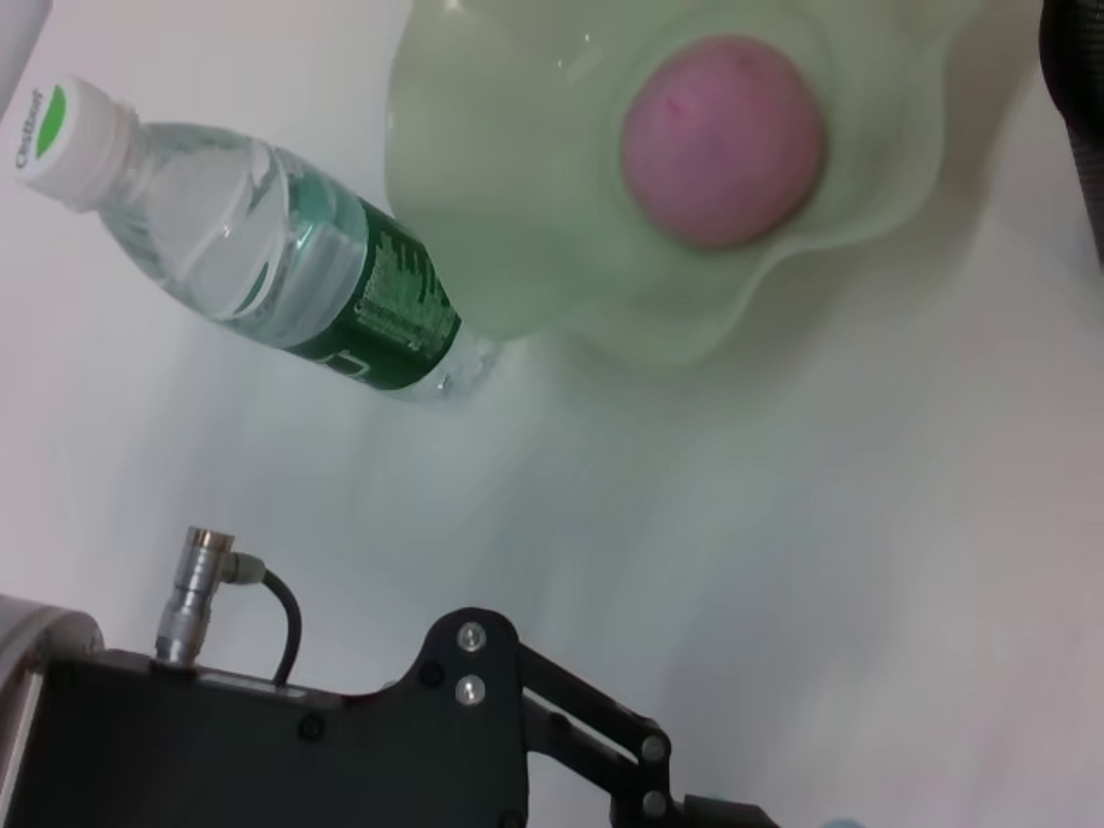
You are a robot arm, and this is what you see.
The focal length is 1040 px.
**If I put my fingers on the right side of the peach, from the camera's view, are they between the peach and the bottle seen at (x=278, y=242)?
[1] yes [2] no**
[2] no

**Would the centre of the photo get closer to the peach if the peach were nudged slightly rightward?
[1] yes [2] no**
[2] no

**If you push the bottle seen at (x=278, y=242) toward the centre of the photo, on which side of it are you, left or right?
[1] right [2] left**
[2] left

